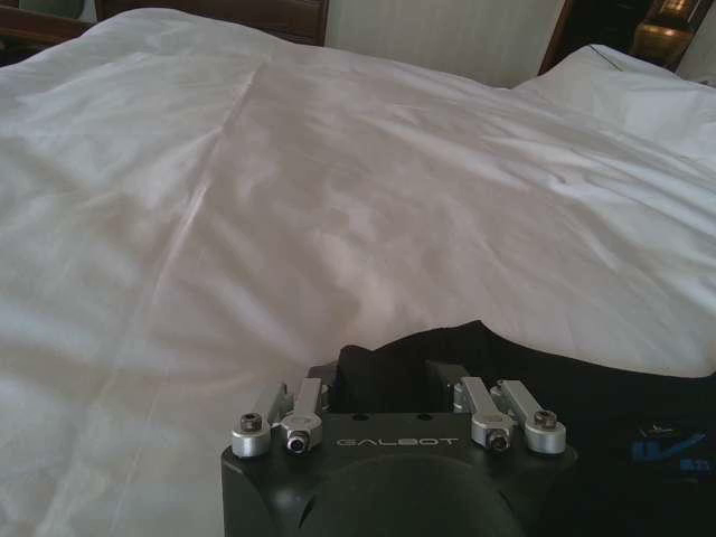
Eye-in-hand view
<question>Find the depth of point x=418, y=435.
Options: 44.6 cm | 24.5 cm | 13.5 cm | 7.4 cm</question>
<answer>13.5 cm</answer>
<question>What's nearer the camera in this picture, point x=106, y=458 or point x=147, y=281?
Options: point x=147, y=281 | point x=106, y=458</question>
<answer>point x=106, y=458</answer>
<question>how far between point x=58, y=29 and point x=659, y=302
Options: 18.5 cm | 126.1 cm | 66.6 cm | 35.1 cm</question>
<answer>126.1 cm</answer>
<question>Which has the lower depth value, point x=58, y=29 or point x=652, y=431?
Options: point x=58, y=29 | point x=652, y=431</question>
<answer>point x=652, y=431</answer>
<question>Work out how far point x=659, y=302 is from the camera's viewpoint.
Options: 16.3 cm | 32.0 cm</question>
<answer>32.0 cm</answer>
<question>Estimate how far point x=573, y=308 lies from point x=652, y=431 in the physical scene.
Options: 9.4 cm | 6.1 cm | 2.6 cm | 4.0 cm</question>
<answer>9.4 cm</answer>
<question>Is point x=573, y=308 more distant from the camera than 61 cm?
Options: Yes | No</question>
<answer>No</answer>
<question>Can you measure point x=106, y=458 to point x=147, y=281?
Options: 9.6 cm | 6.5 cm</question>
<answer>9.6 cm</answer>
